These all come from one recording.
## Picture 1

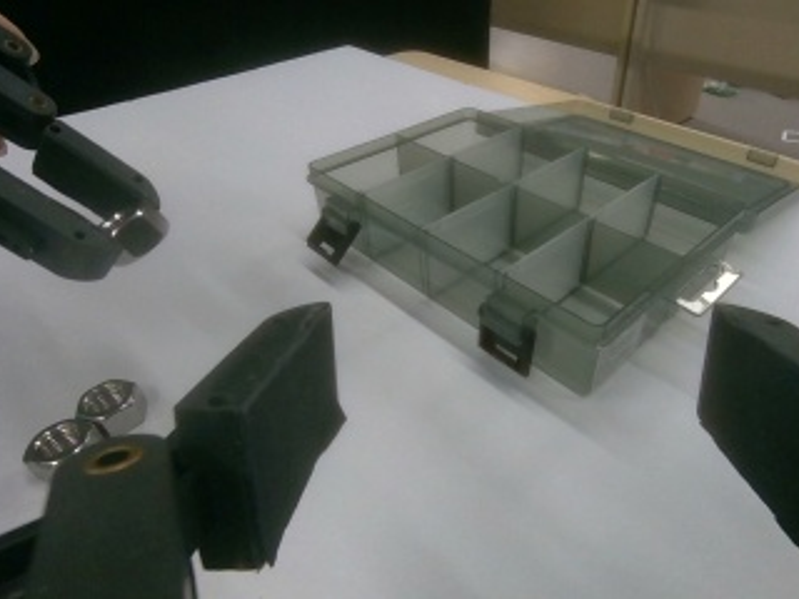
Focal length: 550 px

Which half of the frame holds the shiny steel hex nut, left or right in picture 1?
Left
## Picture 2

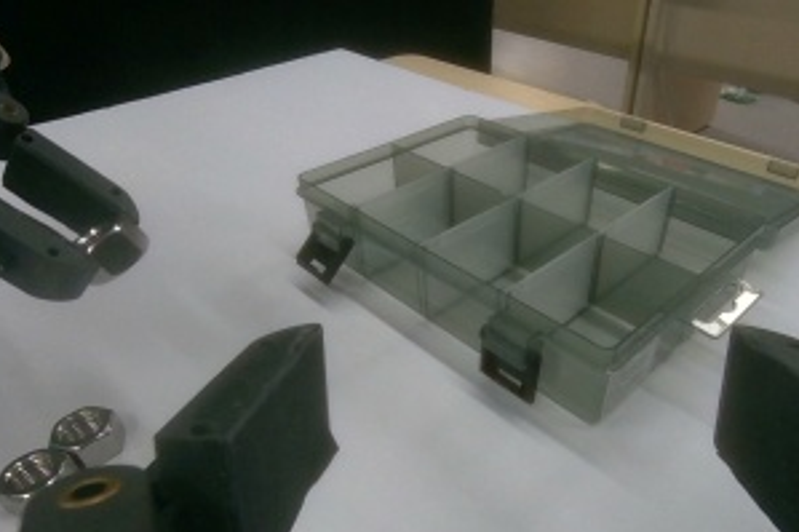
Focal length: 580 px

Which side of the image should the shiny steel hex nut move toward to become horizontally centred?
Right
